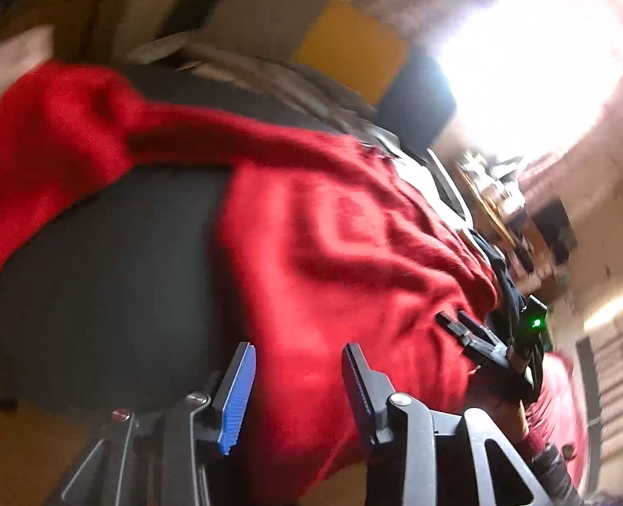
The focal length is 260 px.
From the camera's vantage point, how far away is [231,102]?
0.40m

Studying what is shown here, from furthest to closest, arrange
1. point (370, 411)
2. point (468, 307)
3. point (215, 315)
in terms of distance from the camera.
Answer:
point (468, 307) → point (215, 315) → point (370, 411)

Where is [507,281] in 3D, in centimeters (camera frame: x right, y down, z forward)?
(46.2, 5.4, 48.7)

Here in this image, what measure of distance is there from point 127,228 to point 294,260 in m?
0.15

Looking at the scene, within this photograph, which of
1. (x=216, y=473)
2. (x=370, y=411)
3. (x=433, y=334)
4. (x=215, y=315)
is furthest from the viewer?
(x=433, y=334)

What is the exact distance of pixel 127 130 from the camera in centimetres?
19.1

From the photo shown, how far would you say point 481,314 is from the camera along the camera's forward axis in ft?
1.22

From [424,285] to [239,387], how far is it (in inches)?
9.95

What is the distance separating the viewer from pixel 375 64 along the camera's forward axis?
818 millimetres

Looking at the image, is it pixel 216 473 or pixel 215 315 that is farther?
pixel 215 315

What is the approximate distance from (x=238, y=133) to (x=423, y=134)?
106.5 centimetres

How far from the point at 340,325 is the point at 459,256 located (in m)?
0.31

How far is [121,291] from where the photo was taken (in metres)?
0.16

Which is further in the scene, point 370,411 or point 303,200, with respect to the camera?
point 303,200

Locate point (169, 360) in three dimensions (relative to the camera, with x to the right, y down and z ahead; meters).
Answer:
(-0.098, 0.073, 0.151)

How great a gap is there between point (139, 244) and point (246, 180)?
0.13 metres

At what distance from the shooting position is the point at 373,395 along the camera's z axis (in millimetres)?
81

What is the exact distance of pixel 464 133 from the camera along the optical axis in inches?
49.71

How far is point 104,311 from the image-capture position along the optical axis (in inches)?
5.62

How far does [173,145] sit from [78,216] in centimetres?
12.1

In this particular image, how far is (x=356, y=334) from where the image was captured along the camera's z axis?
204 millimetres

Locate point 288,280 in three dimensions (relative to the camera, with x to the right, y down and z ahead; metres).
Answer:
(-0.018, 0.022, 0.207)

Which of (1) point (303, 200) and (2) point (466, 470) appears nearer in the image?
(2) point (466, 470)
